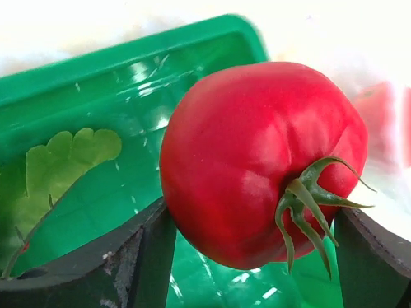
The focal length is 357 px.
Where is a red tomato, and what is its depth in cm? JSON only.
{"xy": [253, 155], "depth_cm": 10.8}
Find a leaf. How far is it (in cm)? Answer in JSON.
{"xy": [55, 164], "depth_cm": 19.9}
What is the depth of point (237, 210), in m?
0.109
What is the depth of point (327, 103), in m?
0.118
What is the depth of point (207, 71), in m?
0.264
